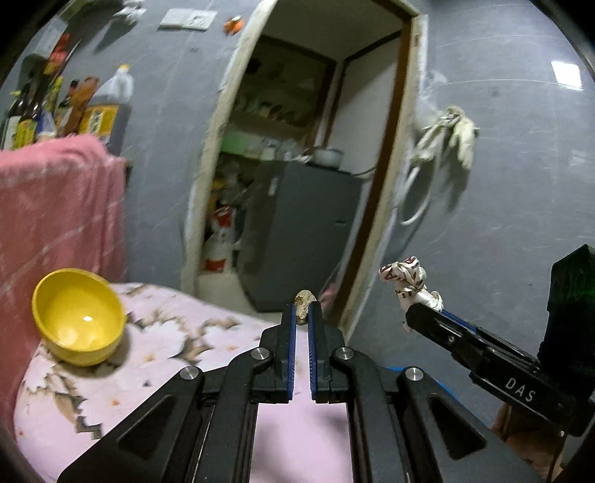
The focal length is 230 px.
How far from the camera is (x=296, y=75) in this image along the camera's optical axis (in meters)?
1.61

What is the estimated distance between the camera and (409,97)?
29.22 inches

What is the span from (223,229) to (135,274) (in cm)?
96.6

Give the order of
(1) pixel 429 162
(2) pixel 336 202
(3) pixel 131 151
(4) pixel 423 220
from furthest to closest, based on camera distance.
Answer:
(2) pixel 336 202
(4) pixel 423 220
(1) pixel 429 162
(3) pixel 131 151

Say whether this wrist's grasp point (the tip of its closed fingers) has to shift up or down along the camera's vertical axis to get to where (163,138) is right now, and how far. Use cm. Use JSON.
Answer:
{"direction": "up", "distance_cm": 35.0}

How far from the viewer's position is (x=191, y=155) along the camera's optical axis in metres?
0.56

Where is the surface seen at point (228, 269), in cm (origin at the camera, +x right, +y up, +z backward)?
(-52.1, -14.1, -163.1)

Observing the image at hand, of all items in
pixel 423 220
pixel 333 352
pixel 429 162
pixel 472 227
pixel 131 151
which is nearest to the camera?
pixel 333 352

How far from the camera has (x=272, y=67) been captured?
1514 millimetres

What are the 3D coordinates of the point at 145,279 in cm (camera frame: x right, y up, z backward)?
(-49.3, -9.2, -61.1)

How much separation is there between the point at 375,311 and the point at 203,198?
885mm

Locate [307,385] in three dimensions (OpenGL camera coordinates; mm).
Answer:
(13, -192, -284)

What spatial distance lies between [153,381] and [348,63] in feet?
7.66

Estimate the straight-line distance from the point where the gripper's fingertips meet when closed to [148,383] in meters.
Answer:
0.23

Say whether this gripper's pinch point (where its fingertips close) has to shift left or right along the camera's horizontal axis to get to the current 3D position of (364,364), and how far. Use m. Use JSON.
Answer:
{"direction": "right", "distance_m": 0.023}

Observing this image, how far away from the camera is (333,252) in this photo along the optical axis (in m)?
1.30

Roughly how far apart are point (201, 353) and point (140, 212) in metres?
0.50

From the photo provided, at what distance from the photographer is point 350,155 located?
143.1cm

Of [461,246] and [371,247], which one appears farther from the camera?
[371,247]

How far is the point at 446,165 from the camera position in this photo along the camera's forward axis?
28.80 inches

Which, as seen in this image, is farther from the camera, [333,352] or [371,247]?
[371,247]

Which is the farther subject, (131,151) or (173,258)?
(173,258)

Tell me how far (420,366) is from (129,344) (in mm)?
942

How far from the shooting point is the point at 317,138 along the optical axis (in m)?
1.81

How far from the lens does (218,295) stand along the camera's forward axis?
133.3cm

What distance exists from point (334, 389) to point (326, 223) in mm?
1178

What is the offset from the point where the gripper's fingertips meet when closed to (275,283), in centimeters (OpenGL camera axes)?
(-12.6, -14.3, -110.0)
